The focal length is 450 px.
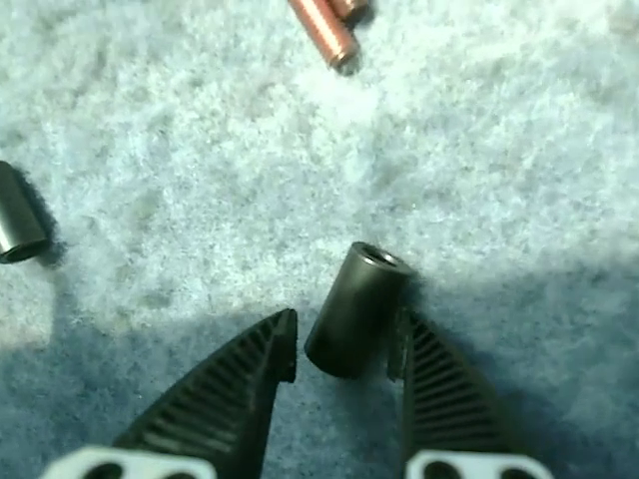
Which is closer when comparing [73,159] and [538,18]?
[538,18]

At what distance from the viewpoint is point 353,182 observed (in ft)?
0.414

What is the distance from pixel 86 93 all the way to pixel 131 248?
2.13 inches

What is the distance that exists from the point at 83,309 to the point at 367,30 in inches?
5.43

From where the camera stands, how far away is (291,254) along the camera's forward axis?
5.35 inches

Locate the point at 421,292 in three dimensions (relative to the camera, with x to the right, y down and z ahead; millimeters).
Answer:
(25, 15, 124)

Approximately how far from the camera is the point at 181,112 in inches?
5.55

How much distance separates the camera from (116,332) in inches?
6.43

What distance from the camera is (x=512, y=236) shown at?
0.115 m

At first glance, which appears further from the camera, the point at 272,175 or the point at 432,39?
the point at 272,175

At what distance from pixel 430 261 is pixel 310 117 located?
5.3 cm

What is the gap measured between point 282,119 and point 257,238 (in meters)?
0.036

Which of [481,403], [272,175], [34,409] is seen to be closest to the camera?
[481,403]

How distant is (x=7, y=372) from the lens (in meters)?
0.186

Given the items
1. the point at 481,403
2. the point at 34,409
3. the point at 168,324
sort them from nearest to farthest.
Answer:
the point at 481,403 < the point at 168,324 < the point at 34,409

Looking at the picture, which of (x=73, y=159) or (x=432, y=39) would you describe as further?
(x=73, y=159)

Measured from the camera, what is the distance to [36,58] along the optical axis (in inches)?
6.16

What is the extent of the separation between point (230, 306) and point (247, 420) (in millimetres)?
64

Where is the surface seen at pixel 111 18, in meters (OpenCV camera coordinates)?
(-0.070, -0.071, 0.144)

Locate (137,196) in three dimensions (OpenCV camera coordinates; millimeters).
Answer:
(-65, -15, 151)

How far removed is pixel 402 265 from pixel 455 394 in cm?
3.8

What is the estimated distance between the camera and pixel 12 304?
17.9 cm

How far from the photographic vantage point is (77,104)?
153mm
